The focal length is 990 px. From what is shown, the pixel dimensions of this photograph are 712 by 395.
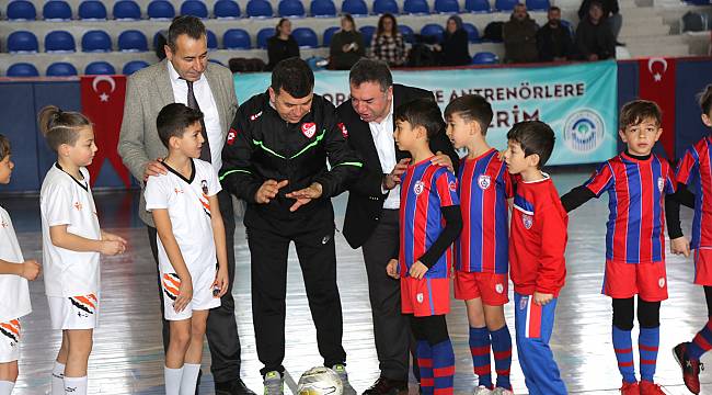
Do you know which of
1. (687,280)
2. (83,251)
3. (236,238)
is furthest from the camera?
(236,238)

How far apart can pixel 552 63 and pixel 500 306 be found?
448 inches

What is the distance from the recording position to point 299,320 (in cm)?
713

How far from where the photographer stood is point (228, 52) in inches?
668

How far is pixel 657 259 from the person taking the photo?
5.16 m

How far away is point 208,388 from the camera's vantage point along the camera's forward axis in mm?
5625

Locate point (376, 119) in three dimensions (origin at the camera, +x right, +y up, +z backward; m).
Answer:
(0.11, 0.41, -5.21)

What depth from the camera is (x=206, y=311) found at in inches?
199

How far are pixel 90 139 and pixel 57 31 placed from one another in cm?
1300

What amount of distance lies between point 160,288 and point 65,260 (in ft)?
1.91

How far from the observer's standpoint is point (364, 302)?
25.0 feet

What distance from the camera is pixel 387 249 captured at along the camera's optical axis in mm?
5391

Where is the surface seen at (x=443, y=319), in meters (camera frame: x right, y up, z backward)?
(0.44, -0.62, -5.00)

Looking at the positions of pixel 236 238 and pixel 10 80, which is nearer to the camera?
pixel 236 238

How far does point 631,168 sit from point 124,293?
4.56 metres

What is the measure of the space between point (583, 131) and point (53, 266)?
12155mm

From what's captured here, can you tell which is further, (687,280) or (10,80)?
(10,80)

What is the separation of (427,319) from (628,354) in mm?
1106

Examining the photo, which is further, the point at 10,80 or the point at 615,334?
the point at 10,80

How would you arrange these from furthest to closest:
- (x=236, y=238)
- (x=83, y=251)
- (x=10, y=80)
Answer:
1. (x=10, y=80)
2. (x=236, y=238)
3. (x=83, y=251)

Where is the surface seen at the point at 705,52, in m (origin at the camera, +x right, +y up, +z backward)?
(6.56, 2.72, -18.58)

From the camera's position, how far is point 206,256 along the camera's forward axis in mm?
4988

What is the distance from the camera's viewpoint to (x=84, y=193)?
4.79 metres
